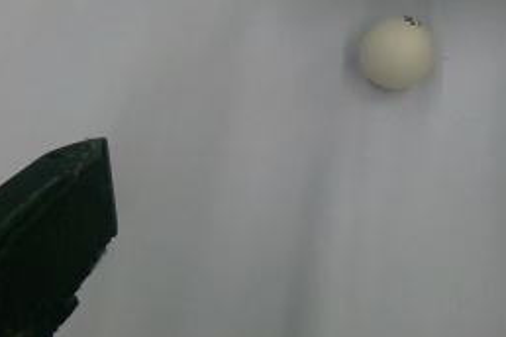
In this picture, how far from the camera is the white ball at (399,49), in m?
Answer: 0.221 m
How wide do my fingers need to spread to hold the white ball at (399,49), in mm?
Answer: 37 mm
